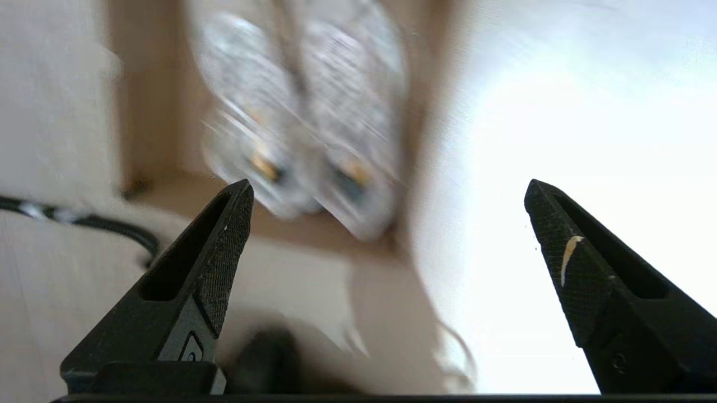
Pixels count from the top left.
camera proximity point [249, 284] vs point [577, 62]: Point [577, 62]
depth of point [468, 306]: 56.7 centimeters
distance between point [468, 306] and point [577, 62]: 36.9 centimeters
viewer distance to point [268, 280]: 58.1 centimeters
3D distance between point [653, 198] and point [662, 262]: 10.0 centimeters
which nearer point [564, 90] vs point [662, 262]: Point [564, 90]
